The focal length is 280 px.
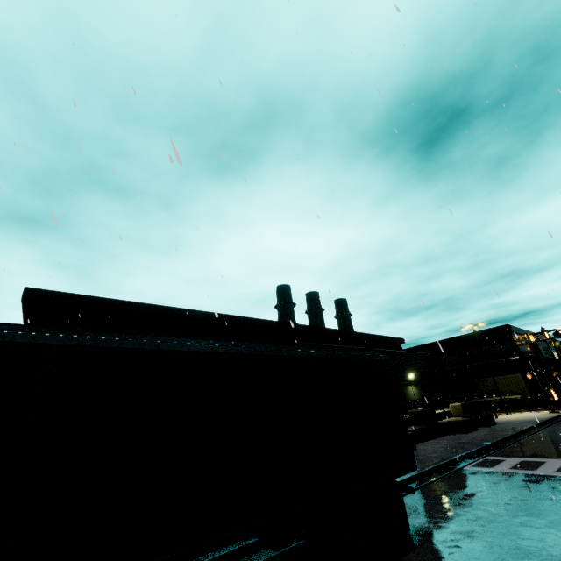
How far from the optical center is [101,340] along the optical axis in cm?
389

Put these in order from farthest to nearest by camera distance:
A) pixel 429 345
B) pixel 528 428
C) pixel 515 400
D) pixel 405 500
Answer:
pixel 429 345, pixel 515 400, pixel 528 428, pixel 405 500

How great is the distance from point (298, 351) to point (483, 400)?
42911mm

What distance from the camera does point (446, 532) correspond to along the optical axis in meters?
6.32

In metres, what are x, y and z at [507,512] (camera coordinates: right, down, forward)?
(5.70, 5.81, 7.03)

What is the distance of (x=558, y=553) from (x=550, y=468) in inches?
292

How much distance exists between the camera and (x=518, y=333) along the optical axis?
42531 mm

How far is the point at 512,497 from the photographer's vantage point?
7.96 m

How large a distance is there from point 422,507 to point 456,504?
0.94 metres

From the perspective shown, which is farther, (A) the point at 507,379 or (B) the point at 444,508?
(A) the point at 507,379

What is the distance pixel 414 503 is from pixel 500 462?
6.66 meters

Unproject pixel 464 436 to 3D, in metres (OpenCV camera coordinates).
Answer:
(11.85, 10.09, 18.09)

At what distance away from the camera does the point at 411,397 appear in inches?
934

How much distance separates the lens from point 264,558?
586 centimetres

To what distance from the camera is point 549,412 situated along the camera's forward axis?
88.1 feet

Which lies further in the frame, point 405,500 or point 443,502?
point 405,500

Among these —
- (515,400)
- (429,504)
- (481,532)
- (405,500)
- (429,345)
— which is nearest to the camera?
(481,532)

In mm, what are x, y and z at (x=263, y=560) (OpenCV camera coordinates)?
(-354, 5803, 5812)

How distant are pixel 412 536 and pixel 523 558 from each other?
6.63ft

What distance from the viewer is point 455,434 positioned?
1972 centimetres

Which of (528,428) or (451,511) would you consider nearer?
(451,511)

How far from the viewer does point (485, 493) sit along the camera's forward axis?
8.52 metres

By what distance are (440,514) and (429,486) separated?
8.83 ft
